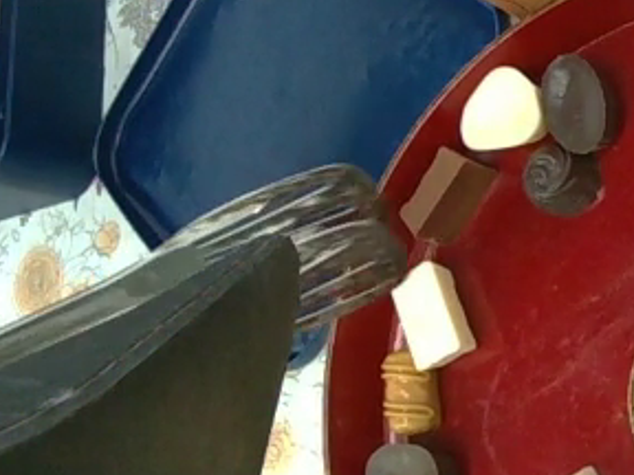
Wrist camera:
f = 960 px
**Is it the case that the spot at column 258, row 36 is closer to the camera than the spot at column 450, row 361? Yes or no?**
no

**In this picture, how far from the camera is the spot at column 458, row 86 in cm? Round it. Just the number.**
35

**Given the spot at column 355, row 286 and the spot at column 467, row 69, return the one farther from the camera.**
spot at column 467, row 69

